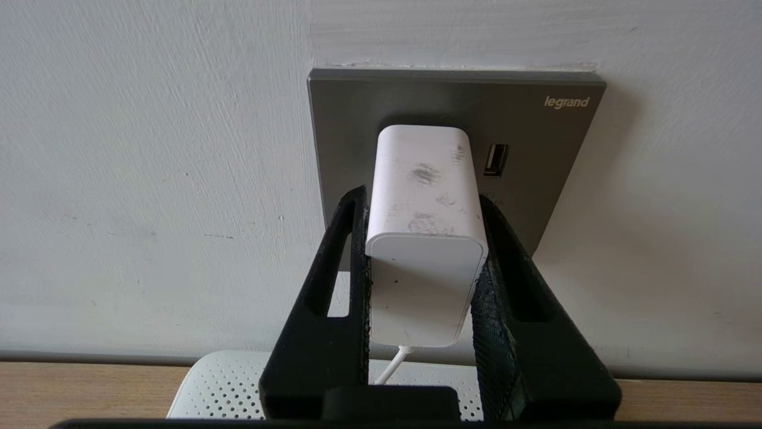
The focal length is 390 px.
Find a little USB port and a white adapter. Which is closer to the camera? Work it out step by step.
Little USB port: pixel (498, 149), depth ≈ 12.4 cm
White adapter: pixel (427, 240), depth ≈ 9.4 cm
Compare the depths: 9.4 < 12.4
Closer: white adapter
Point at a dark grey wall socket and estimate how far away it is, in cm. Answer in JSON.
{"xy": [522, 112], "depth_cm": 11.5}
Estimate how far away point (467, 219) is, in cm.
9.6
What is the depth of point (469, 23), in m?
0.106
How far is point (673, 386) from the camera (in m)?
0.246
